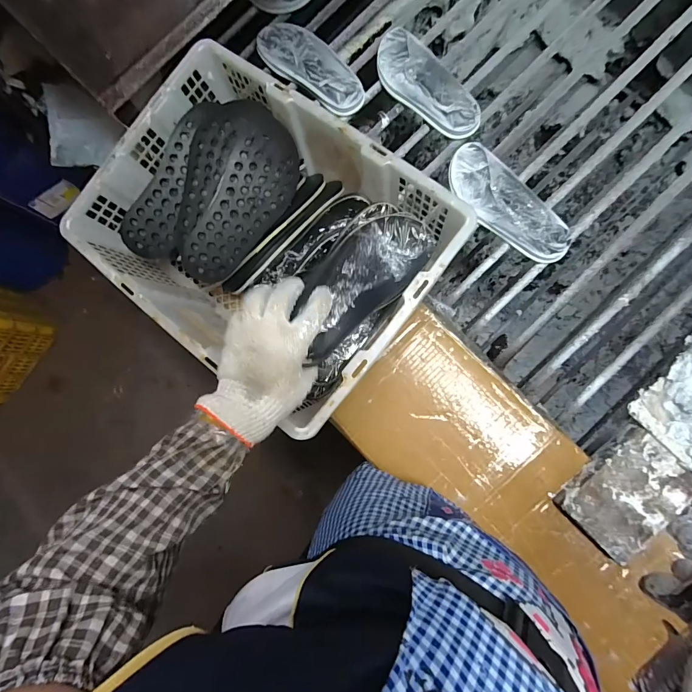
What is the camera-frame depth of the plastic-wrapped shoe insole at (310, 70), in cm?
72.0
